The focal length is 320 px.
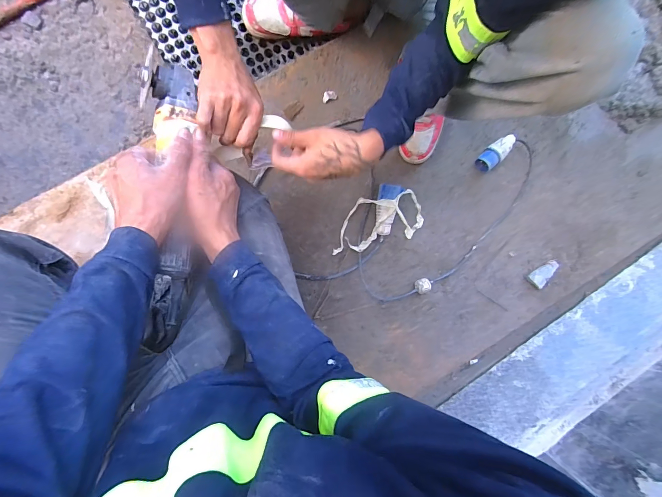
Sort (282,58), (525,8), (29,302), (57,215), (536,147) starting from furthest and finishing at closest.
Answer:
(536,147), (282,58), (57,215), (525,8), (29,302)

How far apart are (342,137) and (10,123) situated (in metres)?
0.85

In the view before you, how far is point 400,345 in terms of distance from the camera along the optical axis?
0.85m

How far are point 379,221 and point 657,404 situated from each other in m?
0.71

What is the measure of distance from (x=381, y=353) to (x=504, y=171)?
0.58 m

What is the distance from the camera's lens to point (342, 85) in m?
0.73

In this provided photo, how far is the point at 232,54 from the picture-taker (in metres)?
0.41

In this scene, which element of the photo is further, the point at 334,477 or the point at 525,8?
the point at 525,8

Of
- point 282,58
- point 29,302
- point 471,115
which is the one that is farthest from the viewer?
point 282,58

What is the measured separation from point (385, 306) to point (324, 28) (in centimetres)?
64.8

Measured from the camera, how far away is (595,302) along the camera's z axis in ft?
3.00

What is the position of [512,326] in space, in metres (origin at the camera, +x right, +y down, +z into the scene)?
(0.501, 0.217, 0.896)

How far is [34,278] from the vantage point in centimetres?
32.2

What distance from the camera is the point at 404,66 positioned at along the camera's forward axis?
1.518 feet

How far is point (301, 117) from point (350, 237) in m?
0.29

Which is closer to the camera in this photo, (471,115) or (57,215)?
(471,115)

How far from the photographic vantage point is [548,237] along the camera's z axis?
2.961 feet

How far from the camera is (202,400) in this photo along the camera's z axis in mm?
335

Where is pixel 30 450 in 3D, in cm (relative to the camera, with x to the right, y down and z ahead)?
(-19.9, 13.4, 21.2)

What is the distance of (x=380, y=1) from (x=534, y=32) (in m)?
0.26

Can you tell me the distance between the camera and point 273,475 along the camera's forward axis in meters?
0.20

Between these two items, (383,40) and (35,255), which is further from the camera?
(383,40)

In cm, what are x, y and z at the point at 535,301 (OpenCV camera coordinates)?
(57.4, 14.9, 91.1)
